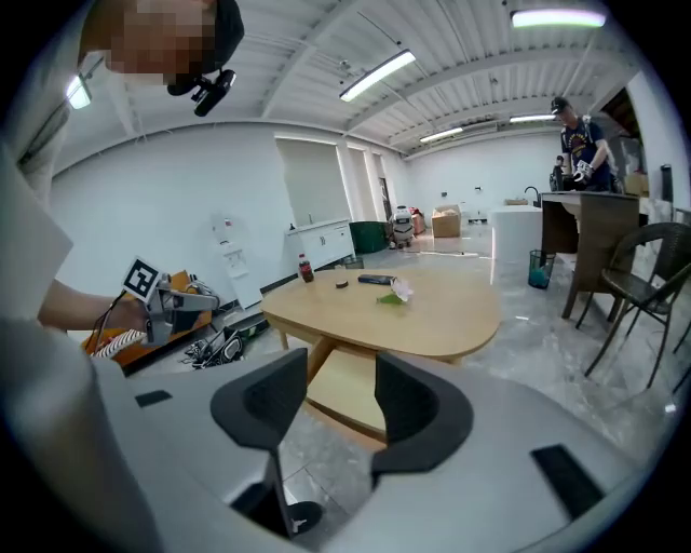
Is the spot at pixel (x=231, y=169) or is the spot at pixel (x=363, y=204) the farther one from the camera?
a: the spot at pixel (x=231, y=169)
b: the spot at pixel (x=363, y=204)
=> b
So how far away from us is the spot at pixel (x=262, y=310) in this picture?
a: 1.70 m
b: 0.70 m
c: 2.65 m
d: 1.09 m
=> b
Checking: how far is the spot at pixel (x=423, y=242) from the spot at pixel (x=400, y=132)?
a: 13.92 m
b: 6.85 m
c: 3.37 m
d: 1.66 m
=> c
